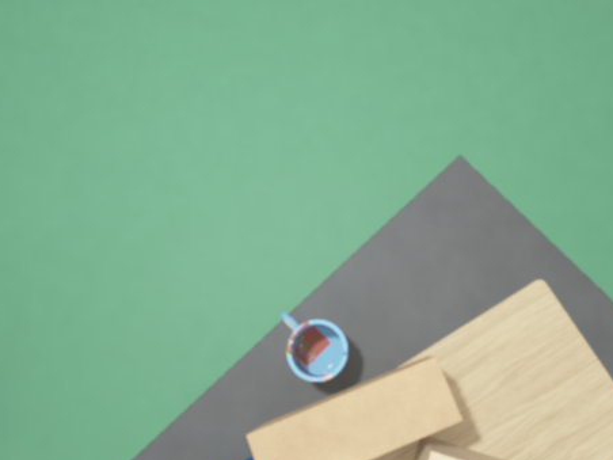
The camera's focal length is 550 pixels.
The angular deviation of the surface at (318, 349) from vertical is 90°.
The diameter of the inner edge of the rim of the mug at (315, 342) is 6.8 centimetres.
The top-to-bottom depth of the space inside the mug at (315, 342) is 6.0 centimetres.
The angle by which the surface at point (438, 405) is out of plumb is 90°.
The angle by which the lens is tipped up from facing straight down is 15°.
